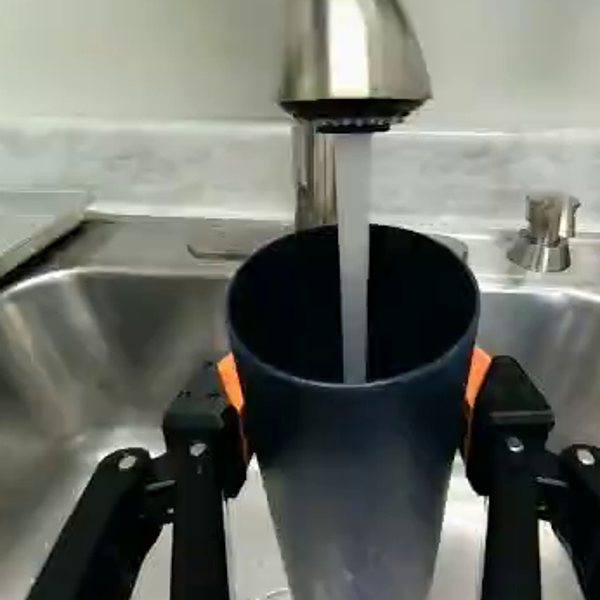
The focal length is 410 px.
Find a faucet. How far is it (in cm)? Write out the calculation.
Location: (538, 250)
Edge pixels: (536, 271), (550, 193)
Size in the image = √((550 − 536)² + (271 − 193)²) = 79 px
Actual size ≈ 6.7 cm
Depth = focal length × actual size / size in the image = 410 × 6.7 / 79 = 34.8 cm
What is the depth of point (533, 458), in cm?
12.1
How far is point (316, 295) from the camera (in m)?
0.150
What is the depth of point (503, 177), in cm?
41.5
